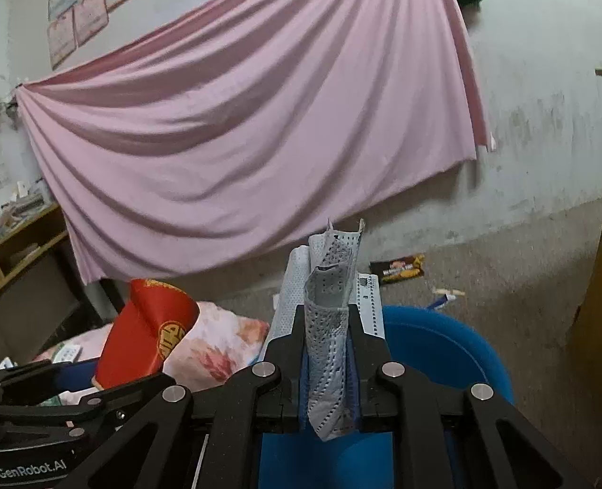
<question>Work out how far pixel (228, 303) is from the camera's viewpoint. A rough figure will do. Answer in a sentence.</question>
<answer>In this image, the depth of pixel (228, 303) is roughly 1272 millimeters.</answer>
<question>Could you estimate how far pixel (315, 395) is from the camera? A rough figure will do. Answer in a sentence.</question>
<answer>The distance from the camera to pixel (315, 395) comes out to 92 millimeters.</answer>
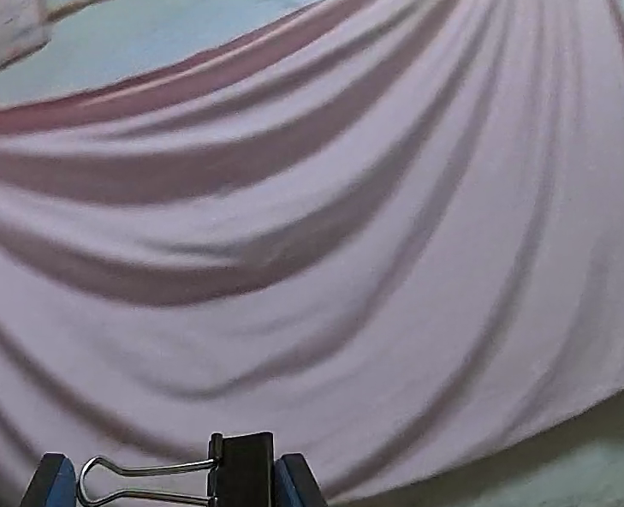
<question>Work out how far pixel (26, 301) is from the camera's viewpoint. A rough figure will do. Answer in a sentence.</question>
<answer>In this image, the depth of pixel (26, 301) is roughly 1040 millimeters.</answer>
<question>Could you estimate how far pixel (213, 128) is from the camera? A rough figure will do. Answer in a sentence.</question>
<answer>The distance from the camera to pixel (213, 128) comes out to 1039 millimeters.</answer>
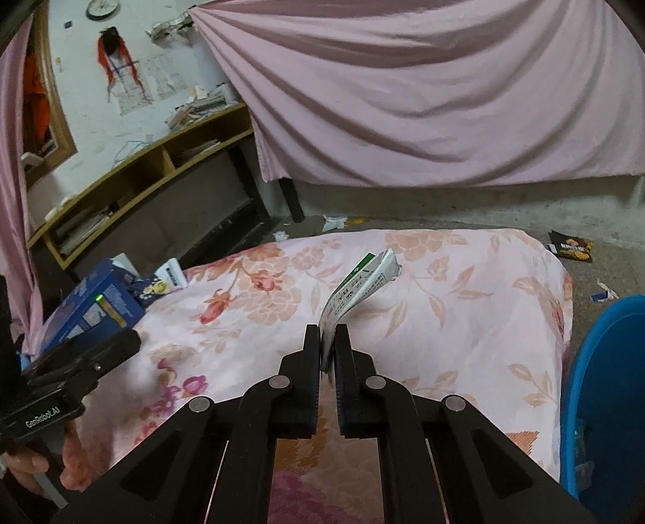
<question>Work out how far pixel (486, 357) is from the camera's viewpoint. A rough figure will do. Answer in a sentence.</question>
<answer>In this image, the depth of pixel (486, 357) is roughly 124 millimeters.</answer>
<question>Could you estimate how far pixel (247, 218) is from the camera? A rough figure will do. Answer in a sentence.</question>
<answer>The distance from the camera to pixel (247, 218) comes out to 1486 millimeters.</answer>
